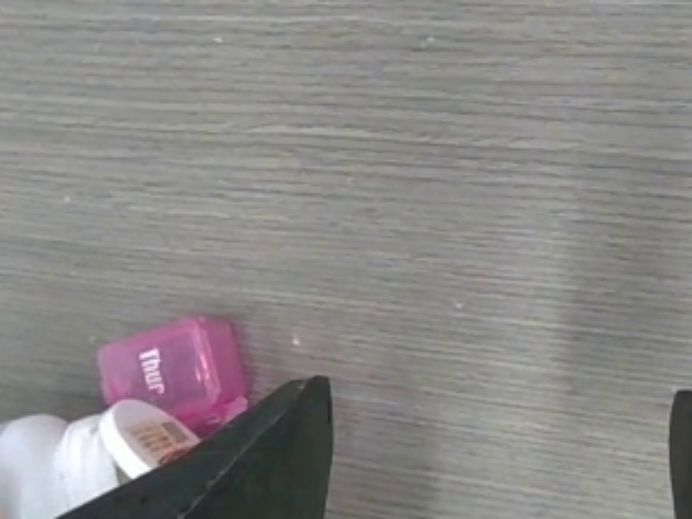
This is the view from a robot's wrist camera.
**Question:** So how far away from us is the surface at <138, 59> in this picture?
**Answer:** ~346 millimetres

**Question:** What's the distance from my viewpoint to the surface at <322, 302>?
**Answer:** ~318 millimetres

**Question:** By how much does the camera's distance to the surface at <5, 322> exceed its distance to the surface at <675, 322>?
**Answer:** ~97 millimetres

